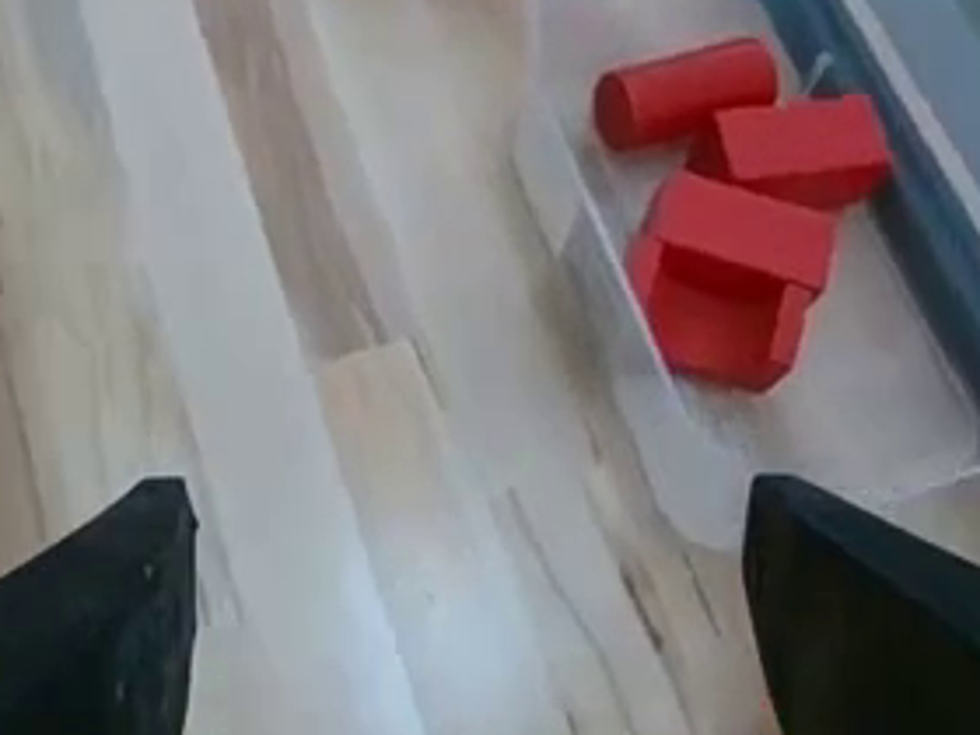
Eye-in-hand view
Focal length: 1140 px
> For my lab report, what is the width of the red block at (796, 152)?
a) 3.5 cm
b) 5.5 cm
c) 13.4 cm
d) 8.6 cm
a
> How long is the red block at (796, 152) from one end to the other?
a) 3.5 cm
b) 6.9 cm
b
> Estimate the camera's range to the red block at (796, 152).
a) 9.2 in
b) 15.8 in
b
